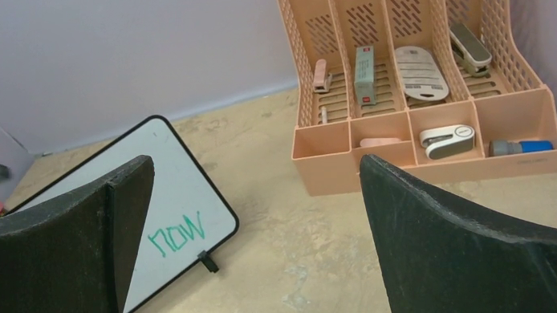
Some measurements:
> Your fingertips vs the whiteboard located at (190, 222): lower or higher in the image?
The fingertips are higher in the image.
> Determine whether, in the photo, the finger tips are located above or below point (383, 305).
The finger tips appear above point (383, 305) in the photo.
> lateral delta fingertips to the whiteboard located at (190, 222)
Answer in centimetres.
Around 9.7 cm to the left.
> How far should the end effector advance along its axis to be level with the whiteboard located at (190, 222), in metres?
Looks like 0.121 m.
